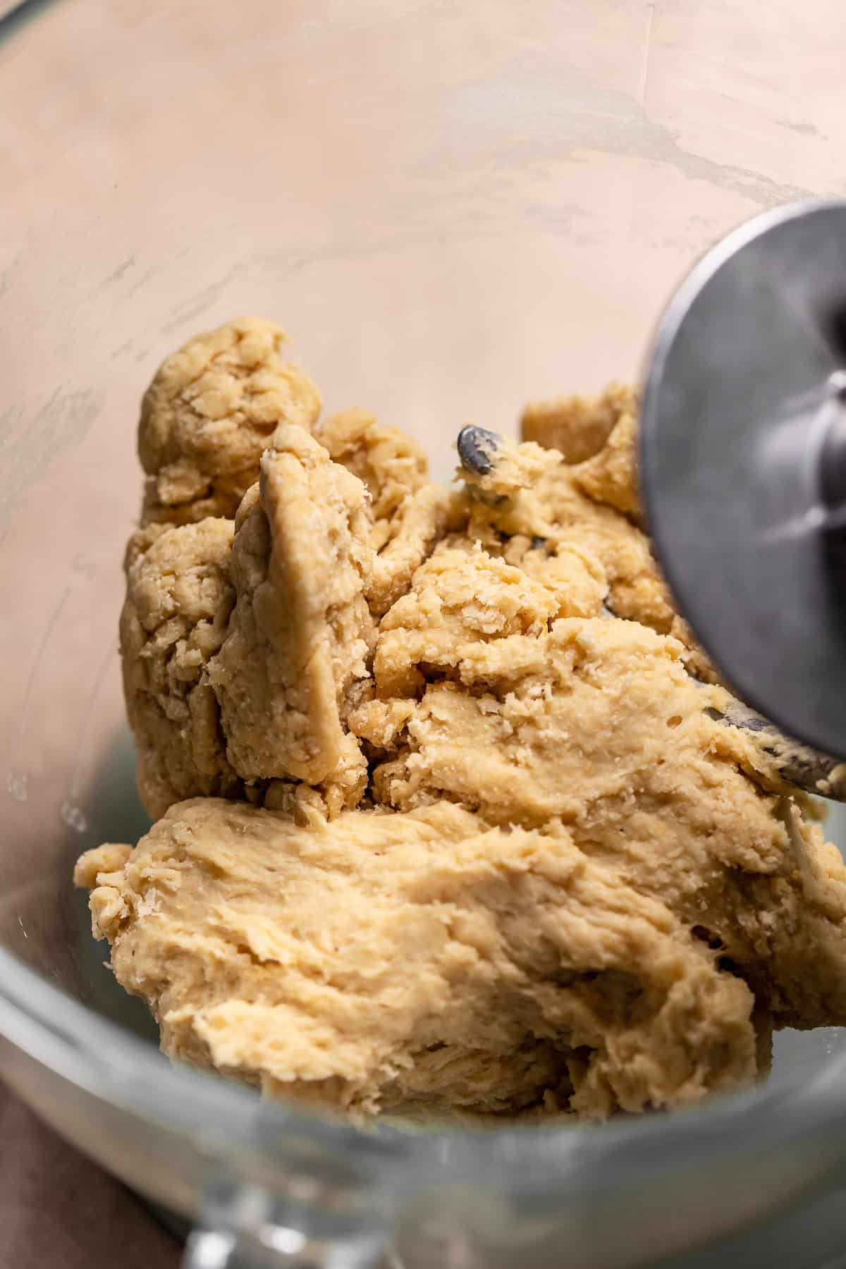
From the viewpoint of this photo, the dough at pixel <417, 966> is 0.343m away.
